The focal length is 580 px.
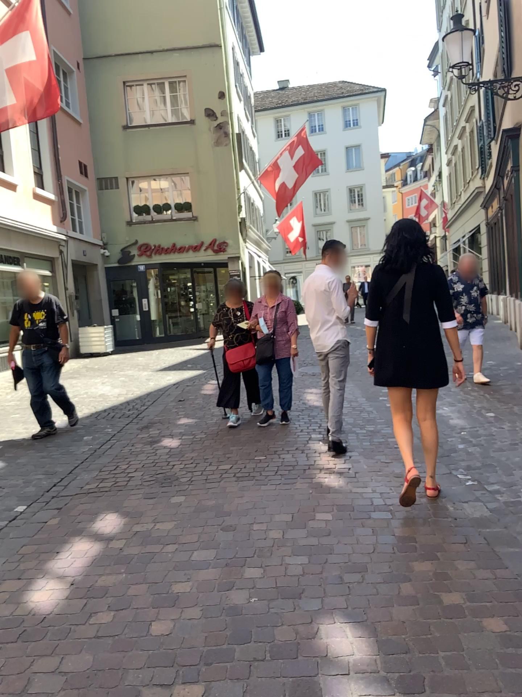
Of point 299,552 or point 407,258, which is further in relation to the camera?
point 407,258

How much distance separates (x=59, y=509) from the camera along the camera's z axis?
3.88 metres

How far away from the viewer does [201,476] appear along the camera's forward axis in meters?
4.29

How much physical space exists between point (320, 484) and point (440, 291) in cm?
150

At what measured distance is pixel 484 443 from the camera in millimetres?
4570

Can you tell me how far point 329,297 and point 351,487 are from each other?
167cm

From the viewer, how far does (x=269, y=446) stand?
16.3ft

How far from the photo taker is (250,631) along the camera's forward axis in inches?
89.9

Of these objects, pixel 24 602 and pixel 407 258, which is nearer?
pixel 24 602

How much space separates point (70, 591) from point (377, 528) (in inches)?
63.4

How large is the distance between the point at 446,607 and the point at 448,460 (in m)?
2.07

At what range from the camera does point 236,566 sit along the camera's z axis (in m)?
2.83

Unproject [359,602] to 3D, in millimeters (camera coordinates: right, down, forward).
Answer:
(409, 1077, 2453)

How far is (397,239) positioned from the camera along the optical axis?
11.3 feet

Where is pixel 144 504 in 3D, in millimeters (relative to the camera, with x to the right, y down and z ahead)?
(-776, 1032, 3818)

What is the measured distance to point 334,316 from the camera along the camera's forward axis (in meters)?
4.84

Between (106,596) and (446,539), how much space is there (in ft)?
5.61

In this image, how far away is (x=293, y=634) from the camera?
225 centimetres

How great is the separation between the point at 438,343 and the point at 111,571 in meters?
2.21

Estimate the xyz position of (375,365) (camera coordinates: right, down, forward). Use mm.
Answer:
(710, 115, 3643)
